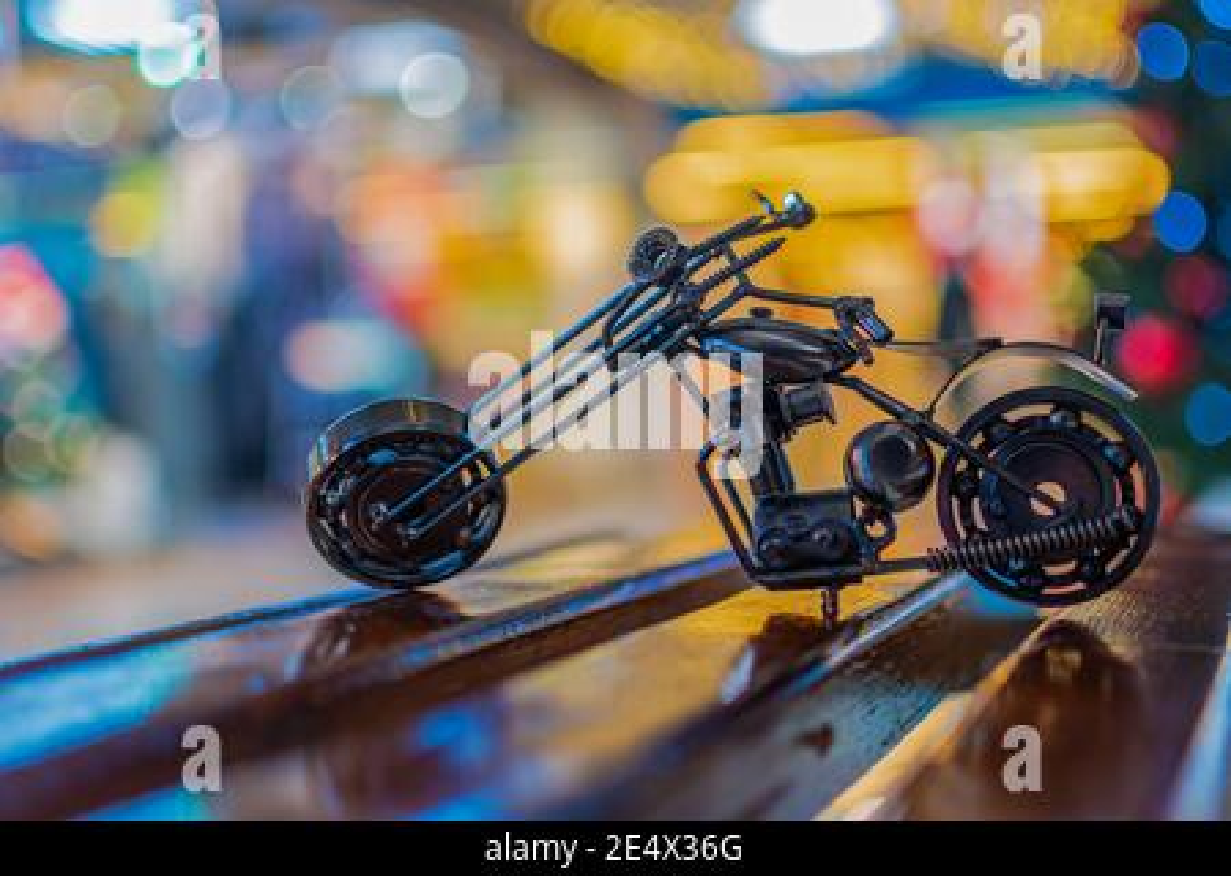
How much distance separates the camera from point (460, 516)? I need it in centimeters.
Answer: 44.6 cm.
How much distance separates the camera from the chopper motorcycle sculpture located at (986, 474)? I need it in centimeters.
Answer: 42.4 cm.
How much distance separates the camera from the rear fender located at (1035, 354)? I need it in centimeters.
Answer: 42.3 cm.
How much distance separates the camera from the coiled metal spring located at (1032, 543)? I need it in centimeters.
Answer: 40.7 cm.
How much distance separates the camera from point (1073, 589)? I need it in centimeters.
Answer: 42.3 cm.
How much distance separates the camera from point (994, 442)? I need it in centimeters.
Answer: 42.3 cm.
